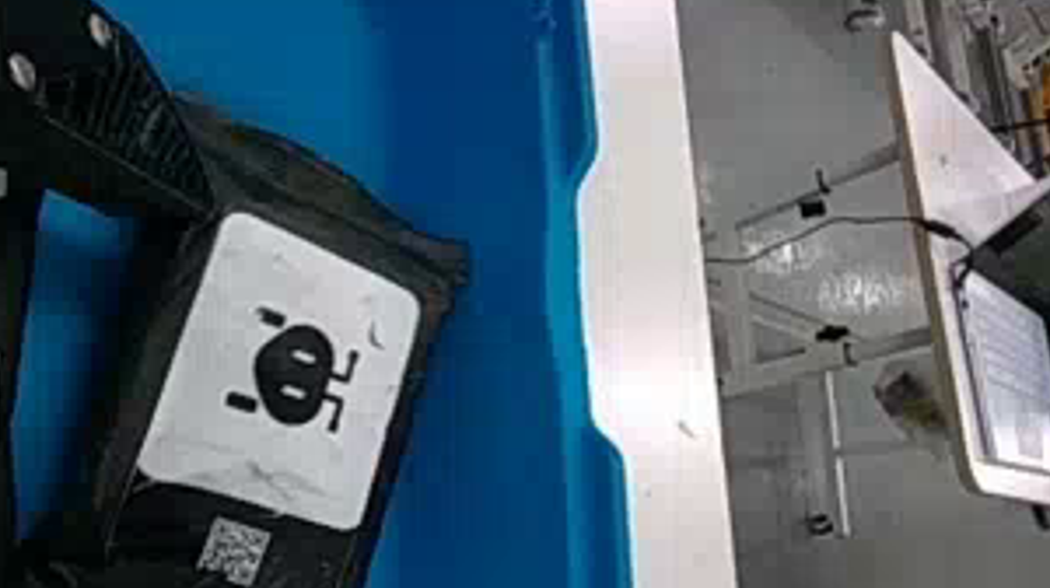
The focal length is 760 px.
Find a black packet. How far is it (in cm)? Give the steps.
Position in the image: (292, 299)
Edge pixels: (109, 385), (392, 475)
Size in pixels = √((392 - 109)² + (475 - 385)²) = 297 px
True size ≈ 7.6 cm
Depth = focal length × true size / size in pixels = 760 × 7.6 / 297 = 19.4 cm
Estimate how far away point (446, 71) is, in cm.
25.5
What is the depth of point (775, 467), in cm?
198.5
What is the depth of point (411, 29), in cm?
26.9
